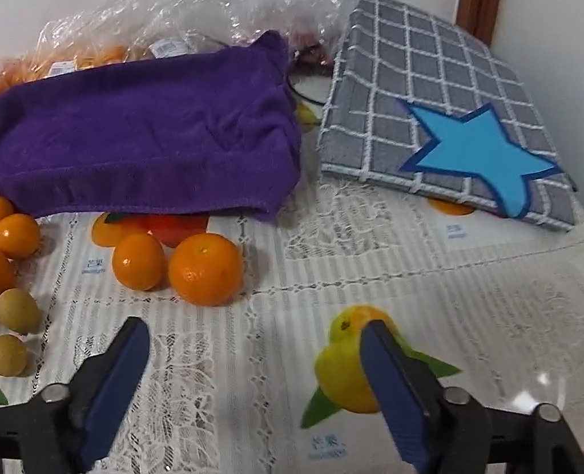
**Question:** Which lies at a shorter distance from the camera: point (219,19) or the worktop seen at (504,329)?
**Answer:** The worktop seen at (504,329).

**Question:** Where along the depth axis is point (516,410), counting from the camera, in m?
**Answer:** 0.146 m.

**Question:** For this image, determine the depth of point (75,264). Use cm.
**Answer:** 19.8 cm.

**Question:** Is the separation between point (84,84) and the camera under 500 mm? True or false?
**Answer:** True.

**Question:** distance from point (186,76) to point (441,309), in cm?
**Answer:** 34.1 cm.

